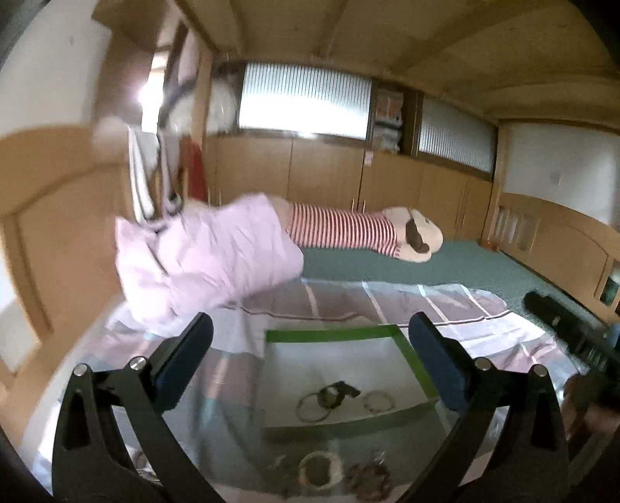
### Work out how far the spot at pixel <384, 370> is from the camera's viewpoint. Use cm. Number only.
42.0

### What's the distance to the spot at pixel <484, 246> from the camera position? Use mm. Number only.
1335

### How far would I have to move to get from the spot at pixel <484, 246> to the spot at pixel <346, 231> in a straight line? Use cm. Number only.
110.0

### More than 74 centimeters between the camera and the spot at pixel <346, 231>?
yes

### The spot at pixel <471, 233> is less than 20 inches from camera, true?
no

